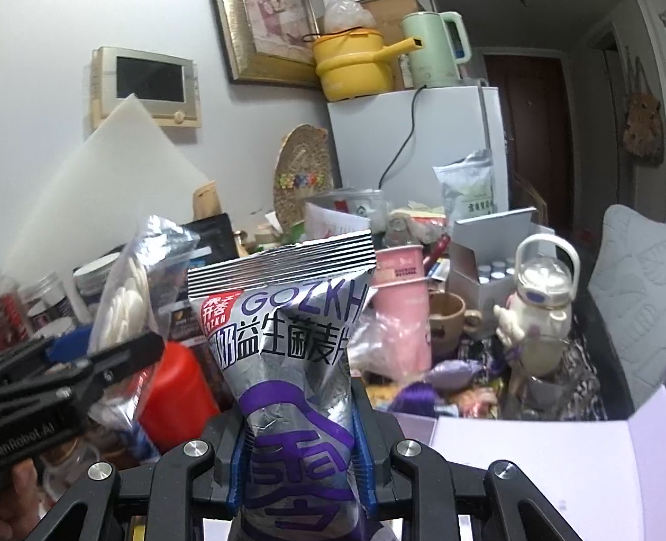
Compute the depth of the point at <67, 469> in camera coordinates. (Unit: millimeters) That's 193 millimeters.
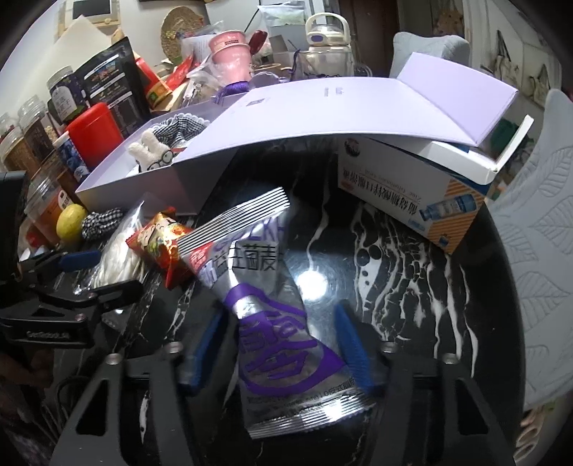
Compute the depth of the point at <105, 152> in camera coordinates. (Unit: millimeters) That's 268 millimeters.
